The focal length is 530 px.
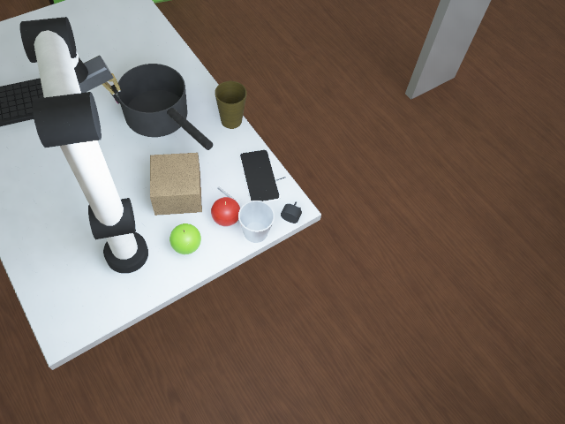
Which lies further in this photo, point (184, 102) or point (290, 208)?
point (184, 102)

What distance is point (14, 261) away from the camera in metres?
1.178

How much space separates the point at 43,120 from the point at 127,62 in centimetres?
83.4

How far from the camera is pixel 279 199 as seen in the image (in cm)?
130.3

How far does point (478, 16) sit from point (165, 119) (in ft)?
5.692

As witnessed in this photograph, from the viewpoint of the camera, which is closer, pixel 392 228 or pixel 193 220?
pixel 193 220

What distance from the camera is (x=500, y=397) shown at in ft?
6.382

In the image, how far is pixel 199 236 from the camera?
118.7 cm

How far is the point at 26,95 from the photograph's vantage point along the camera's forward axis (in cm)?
139.9

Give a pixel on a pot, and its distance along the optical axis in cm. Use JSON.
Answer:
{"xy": [155, 96], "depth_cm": 144.5}

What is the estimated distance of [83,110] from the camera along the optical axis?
2.453 feet

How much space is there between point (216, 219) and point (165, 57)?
584mm

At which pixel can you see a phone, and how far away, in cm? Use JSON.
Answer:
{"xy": [259, 176], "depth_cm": 133.0}

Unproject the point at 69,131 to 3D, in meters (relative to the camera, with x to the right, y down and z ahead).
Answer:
(-0.301, -0.114, 0.750)

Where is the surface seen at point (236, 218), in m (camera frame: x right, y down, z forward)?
(-0.107, 0.015, 1.225)

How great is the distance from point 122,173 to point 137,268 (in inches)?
10.66

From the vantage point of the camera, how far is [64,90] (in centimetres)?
78.6

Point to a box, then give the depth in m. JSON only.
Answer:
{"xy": [175, 184], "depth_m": 1.212}

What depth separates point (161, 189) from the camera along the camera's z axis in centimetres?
120.2

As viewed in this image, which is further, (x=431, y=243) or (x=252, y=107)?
(x=252, y=107)

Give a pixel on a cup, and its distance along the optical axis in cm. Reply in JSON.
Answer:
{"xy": [256, 220], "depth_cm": 126.2}
